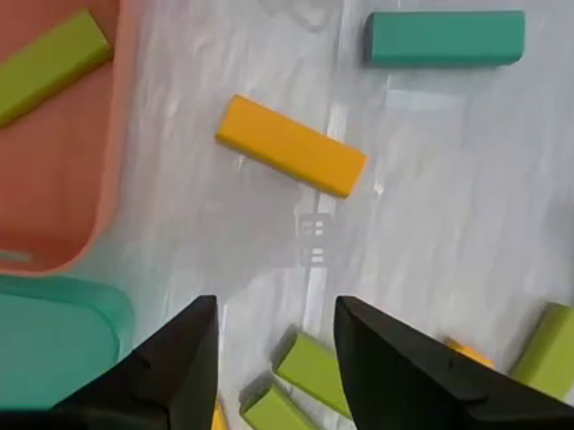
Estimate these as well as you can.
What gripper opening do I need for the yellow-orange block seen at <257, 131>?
Approximately 0.025 meters
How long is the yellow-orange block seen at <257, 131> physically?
Approximately 0.076 meters
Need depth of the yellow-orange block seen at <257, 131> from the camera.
Approximately 0.232 meters
